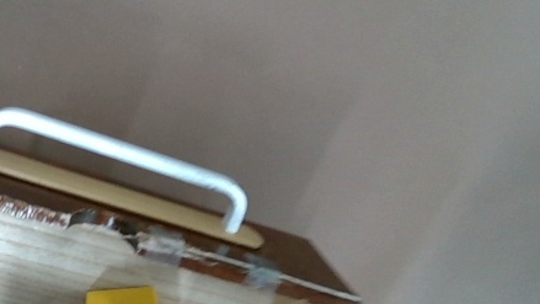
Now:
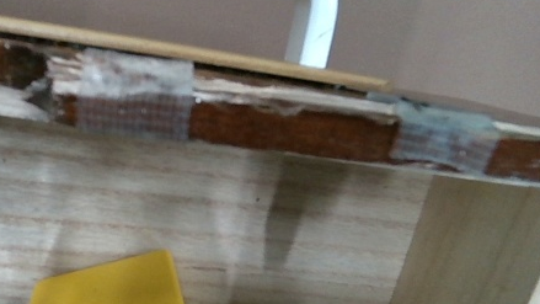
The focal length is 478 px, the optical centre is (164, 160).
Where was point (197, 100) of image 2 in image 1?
[183, 256]
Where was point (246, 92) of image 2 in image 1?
[200, 254]
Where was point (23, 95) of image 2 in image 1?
[123, 236]
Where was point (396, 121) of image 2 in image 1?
[246, 272]
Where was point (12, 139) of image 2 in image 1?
[94, 226]
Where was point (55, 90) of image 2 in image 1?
[139, 245]
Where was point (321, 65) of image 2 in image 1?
[234, 231]
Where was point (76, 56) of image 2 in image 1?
[147, 234]
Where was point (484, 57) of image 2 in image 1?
[355, 194]
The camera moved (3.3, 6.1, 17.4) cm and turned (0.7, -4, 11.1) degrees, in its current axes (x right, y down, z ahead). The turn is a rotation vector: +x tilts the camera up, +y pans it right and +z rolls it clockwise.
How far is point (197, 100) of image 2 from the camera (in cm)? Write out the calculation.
In image 1: (183, 256)
Lens distortion: small
With the camera's turn undone = (183, 256) rotated by (-0.7, 4, -11.1) degrees = (235, 254)
Parallax in y = 254 - 100 = 154 px
Pixels from centre = 254 - 160 = 94 px
Depth = (focal length * move down - pixels from centre * move ahead) / parallax = (478 * 6.1 - 94 * 17.4) / 154 = (2915.8 - 1635.6) / 154 = 1280.2 / 154 = 8.3 cm
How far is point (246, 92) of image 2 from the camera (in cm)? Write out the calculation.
In image 1: (200, 254)
Lens distortion: small
With the camera's turn undone = (200, 254) rotated by (-0.7, 4, -11.1) degrees = (252, 249)
Parallax in y = 249 - 92 = 157 px
Pixels from centre = 249 - 160 = 89 px
Depth = (focal length * move down - pixels from centre * move ahead) / parallax = (478 * 6.1 - 89 * 17.4) / 157 = (2915.8 - 1548.6) / 157 = 1367.2 / 157 = 8.7 cm
